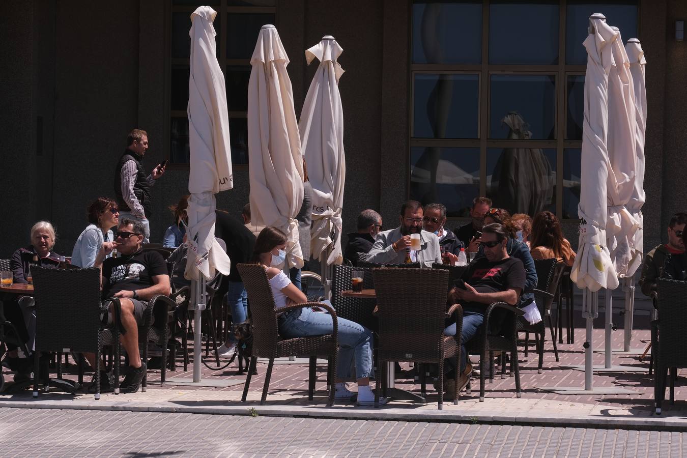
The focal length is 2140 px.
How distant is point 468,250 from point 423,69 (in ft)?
36.2

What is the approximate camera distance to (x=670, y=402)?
48.3 feet

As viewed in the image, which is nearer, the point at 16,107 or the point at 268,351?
the point at 268,351

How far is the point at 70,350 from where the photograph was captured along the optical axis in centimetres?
1502

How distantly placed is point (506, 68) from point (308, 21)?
10.2 ft

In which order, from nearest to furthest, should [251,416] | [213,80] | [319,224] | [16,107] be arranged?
[251,416] < [213,80] < [319,224] < [16,107]

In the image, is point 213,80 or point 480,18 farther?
point 480,18

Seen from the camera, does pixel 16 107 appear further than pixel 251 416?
Yes

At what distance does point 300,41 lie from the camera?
32031mm

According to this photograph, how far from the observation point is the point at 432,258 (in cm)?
1920

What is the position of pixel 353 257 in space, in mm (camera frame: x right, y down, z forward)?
(102, 275, 20859)

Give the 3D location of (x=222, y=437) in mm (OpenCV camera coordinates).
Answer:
(-707, 1216, 12453)

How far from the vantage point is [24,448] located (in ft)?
38.6

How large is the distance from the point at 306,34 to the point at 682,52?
5626 millimetres

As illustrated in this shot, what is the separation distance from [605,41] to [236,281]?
4.44 metres

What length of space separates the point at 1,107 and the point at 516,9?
25.9 ft

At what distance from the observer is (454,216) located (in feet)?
107

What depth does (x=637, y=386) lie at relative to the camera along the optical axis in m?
16.4

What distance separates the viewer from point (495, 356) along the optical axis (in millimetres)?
19687

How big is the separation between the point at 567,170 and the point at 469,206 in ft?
5.29

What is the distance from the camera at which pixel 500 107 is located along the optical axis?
32.7m

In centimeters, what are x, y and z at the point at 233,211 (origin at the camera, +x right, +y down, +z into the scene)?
(-167, -26, 3247)

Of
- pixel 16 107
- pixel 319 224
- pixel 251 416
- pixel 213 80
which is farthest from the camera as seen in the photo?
pixel 16 107
